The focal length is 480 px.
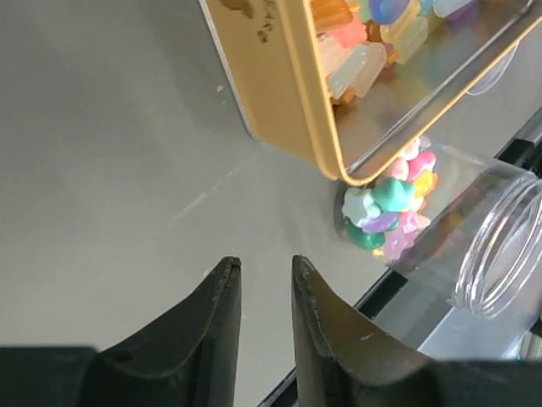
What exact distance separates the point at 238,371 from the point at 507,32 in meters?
0.248

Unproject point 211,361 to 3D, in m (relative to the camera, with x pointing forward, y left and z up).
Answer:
(0.072, 0.009, -0.024)

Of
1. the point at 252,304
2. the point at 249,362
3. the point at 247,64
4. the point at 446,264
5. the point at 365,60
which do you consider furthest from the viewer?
the point at 249,362

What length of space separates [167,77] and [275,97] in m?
0.042

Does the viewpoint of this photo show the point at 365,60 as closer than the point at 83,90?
No

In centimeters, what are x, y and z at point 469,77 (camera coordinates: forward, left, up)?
(23.3, -9.7, 6.2)

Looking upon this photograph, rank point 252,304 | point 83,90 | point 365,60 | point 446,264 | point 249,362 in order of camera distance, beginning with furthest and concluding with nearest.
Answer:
1. point 249,362
2. point 252,304
3. point 446,264
4. point 365,60
5. point 83,90

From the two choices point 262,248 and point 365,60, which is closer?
point 365,60

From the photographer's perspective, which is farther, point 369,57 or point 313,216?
point 313,216

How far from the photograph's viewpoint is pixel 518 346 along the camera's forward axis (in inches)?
34.16

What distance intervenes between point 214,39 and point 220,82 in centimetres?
1.8

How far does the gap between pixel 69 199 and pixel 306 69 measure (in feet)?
0.321

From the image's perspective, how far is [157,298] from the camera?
0.737 ft

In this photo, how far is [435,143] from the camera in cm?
30.6

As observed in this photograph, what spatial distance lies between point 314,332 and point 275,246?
0.185 metres

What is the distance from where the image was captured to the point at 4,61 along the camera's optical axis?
0.141 metres

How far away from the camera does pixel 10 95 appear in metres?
0.146

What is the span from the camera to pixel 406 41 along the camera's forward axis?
25.0 cm

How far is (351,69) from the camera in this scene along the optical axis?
22.8 cm

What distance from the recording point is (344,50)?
22.0cm

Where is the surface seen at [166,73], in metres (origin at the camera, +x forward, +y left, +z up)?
(0.180, 0.040, 0.049)

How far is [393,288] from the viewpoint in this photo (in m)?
0.407
